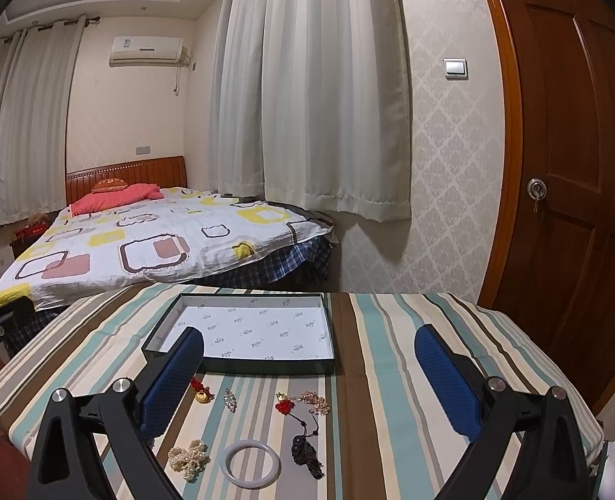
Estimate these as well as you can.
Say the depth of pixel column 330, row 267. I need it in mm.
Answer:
1305 millimeters
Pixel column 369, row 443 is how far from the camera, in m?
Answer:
0.256 meters
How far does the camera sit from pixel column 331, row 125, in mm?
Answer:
1013 millimeters
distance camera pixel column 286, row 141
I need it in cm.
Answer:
118.7 centimeters
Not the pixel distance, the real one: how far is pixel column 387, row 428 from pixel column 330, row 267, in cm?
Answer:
104.0 centimeters
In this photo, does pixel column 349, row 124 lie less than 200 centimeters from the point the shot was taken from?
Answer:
yes
